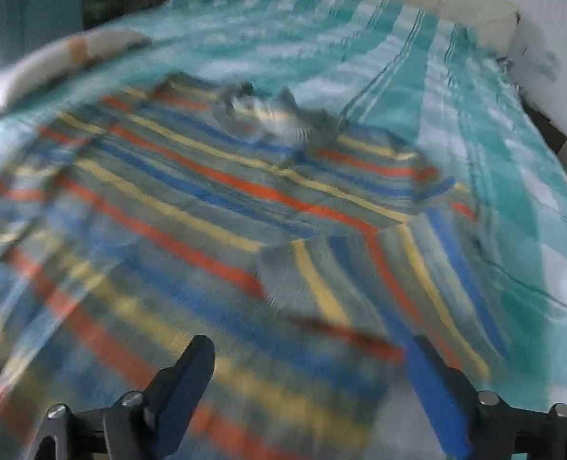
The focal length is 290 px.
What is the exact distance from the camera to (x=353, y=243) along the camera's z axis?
0.19 m

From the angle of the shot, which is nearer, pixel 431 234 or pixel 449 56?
pixel 431 234

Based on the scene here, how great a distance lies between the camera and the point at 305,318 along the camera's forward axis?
156 millimetres

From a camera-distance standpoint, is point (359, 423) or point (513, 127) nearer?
point (359, 423)

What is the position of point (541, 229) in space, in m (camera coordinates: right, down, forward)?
(0.315, -0.011, 0.254)

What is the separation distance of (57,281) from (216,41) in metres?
0.62

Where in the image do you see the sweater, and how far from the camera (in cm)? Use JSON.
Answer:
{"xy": [191, 239], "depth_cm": 18.3}

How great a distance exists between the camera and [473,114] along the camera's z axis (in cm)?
49.8

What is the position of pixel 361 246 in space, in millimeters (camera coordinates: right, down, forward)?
(53, 11, 193)

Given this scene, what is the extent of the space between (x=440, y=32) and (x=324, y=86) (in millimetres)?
1167

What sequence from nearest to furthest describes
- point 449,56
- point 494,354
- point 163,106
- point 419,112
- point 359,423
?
point 359,423 → point 494,354 → point 163,106 → point 419,112 → point 449,56

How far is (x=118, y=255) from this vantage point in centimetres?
16.8

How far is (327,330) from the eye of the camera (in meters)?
0.15

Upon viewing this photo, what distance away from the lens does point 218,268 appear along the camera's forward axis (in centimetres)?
17.1

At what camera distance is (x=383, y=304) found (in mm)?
166

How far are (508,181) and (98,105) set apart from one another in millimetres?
549

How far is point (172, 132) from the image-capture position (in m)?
0.26

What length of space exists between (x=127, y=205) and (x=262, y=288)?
121mm
